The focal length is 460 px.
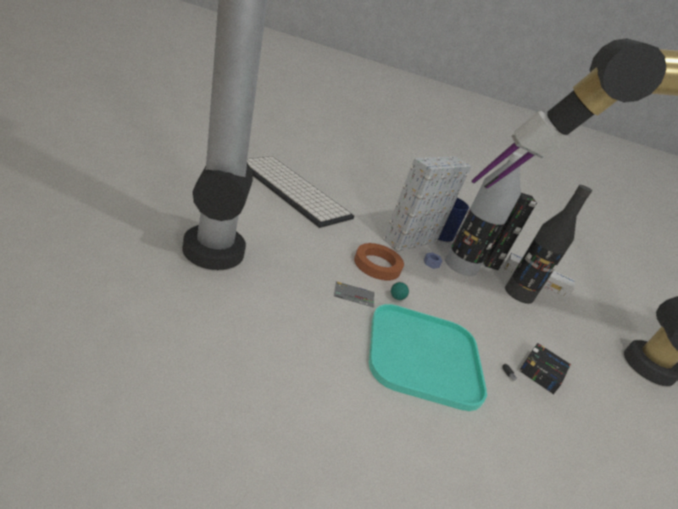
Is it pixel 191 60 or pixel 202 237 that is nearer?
pixel 202 237

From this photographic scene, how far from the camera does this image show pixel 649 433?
86.0 cm

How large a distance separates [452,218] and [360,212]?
251mm

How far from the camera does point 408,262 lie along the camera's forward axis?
3.712 feet

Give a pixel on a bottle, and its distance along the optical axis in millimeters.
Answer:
(547, 250), 1048 millimeters

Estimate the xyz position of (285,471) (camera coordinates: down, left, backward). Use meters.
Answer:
(0.283, 0.070, -0.602)

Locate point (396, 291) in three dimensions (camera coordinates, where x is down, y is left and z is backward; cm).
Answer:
(7.7, -12.0, -96.5)

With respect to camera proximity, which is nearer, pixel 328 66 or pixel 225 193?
pixel 225 193

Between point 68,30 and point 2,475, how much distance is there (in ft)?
6.514

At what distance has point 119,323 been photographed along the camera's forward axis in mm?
726

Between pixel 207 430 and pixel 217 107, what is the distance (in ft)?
1.624

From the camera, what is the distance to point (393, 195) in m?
1.445

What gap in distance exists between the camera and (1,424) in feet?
1.808

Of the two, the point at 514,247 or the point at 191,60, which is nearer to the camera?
the point at 514,247

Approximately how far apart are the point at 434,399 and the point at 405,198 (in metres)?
0.506

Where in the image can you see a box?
(545, 368)

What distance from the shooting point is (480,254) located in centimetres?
112.4

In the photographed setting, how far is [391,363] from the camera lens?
2.687ft

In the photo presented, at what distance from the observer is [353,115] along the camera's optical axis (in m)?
2.054
